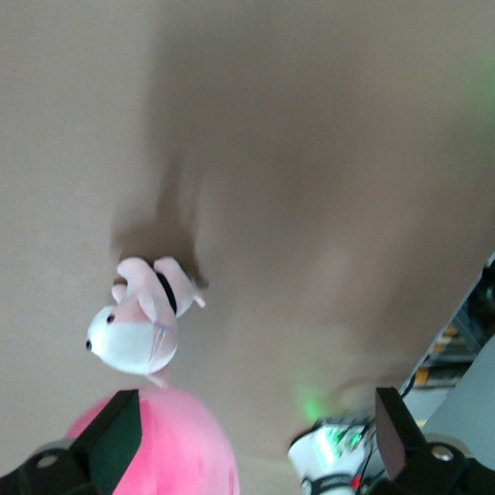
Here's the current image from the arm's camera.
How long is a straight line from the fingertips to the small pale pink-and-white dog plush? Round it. 38 centimetres
